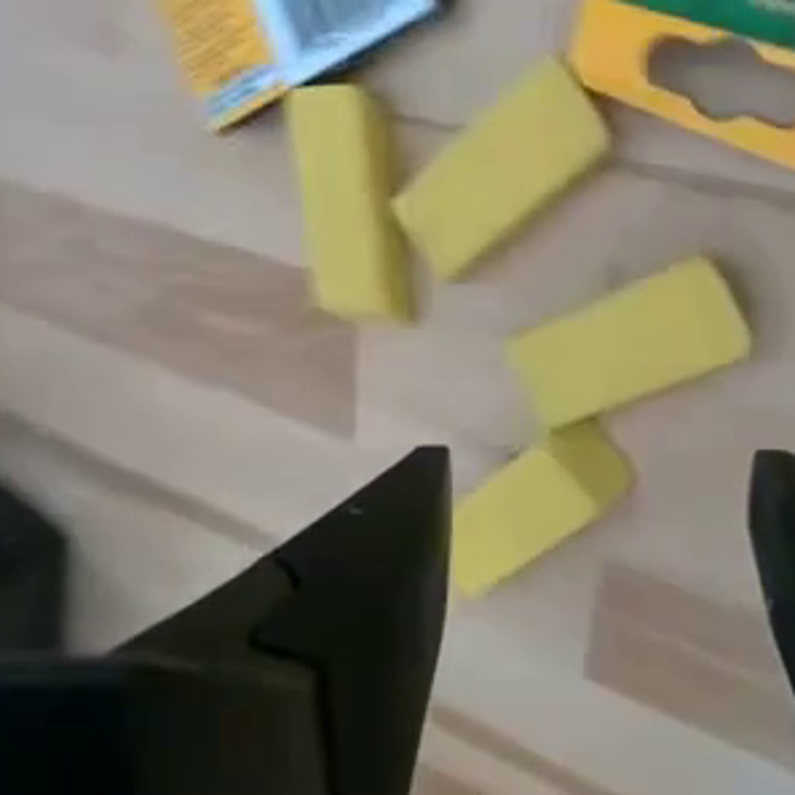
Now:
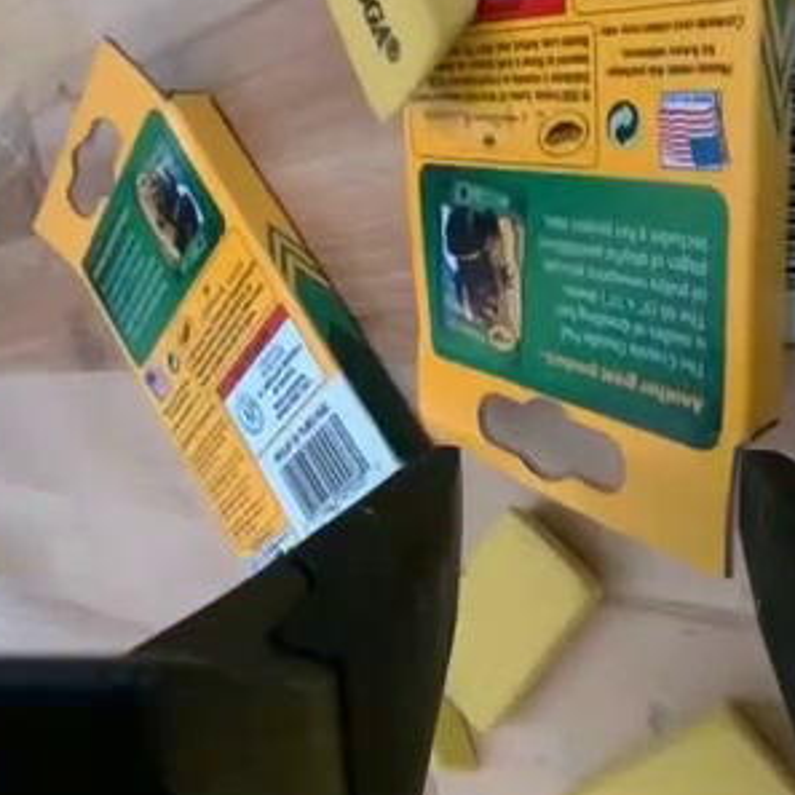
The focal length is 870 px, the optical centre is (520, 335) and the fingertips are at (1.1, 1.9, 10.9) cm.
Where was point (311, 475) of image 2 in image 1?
[316, 4]
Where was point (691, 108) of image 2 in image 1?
out of view
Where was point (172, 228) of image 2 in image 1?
out of view
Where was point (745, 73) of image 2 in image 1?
out of view
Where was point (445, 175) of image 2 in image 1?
out of view
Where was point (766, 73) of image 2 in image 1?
out of view
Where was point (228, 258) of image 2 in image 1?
out of view
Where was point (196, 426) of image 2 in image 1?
out of view
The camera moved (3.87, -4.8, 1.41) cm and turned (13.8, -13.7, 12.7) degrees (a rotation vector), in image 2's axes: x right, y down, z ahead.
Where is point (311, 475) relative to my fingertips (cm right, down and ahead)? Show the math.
Same point in image 1: (316, 4)
Lens distortion: small
With the camera's turn undone = (316, 4) rotated by (-13.8, 13.7, -12.7) degrees = (492, 259)
Parallax in y = 259 - 475 = -216 px
Pixels from centre = 259 - 335 = -76 px
Depth = (focal length * move down - pixels from centre * move ahead) / parallax = (870 * (-4.8) - (-76) * 1.41) / (-216) = (-4176 - (-107.16)) / (-216) = -4068.84 / (-216) = 18.8 cm
Right of the camera = (x - centre x) * depth / focal length = (311 - 520) * 18.8 / 870 = -4.5 cm
Down from the camera = (y - centre y) * depth / focal length = (475 - 335) * 18.8 / 870 = 3.0 cm
From the fingertips = (right, down, depth) - fingertips = (-4.5, 3.0, 18.8) - (1.1, 1.9, 10.9) = (-5.6, 1.1, 7.9) cm
If I closed now, would that point be between the fingertips? no
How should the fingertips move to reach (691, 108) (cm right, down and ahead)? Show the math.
Same point in image 1: out of view, so can't triangulate
Depth by eye ≈ 10.1 cm
Right of the camera = (x - centre x) * depth / focal length = (691 - 520) * 10.1 / 870 = 2.0 cm
Down from the camera = (y - centre y) * depth / focal length = (108 - 335) * 10.1 / 870 = -2.6 cm
From the fingertips = (right, down, depth) - fingertips = (2.0, -2.6, 10.1) - (1.1, 1.9, 10.9) = (0.9, -4.5, -0.8) cm
If I closed now, would that point be between the fingertips? no
